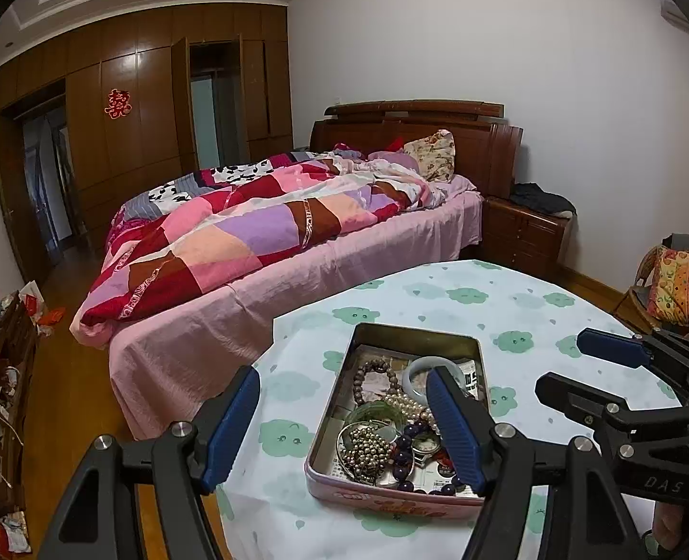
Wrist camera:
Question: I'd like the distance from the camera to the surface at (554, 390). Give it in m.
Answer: 0.112 m.

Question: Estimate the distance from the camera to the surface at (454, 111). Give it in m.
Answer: 1.669 m.

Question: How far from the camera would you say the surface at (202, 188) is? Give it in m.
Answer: 1.625 m.

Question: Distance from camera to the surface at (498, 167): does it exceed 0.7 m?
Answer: Yes.

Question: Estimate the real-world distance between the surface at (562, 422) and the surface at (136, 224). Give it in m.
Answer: 1.659 m.

